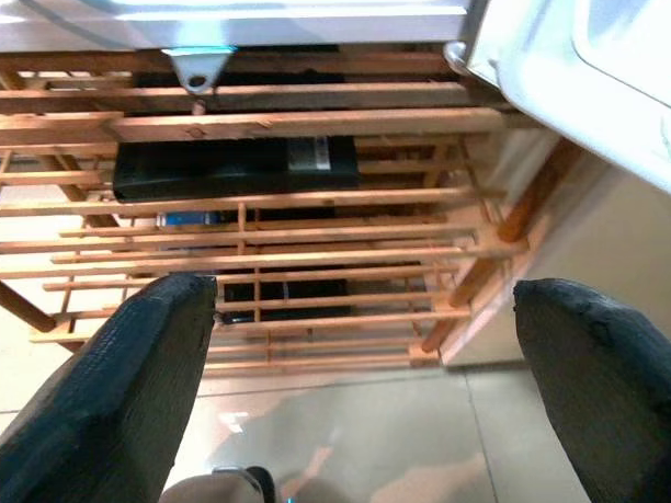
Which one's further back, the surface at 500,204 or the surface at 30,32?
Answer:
surface at 500,204
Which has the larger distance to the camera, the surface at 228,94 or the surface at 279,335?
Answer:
surface at 279,335
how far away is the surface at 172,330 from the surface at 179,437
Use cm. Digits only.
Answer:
2.6
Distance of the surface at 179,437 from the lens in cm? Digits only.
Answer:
8.4
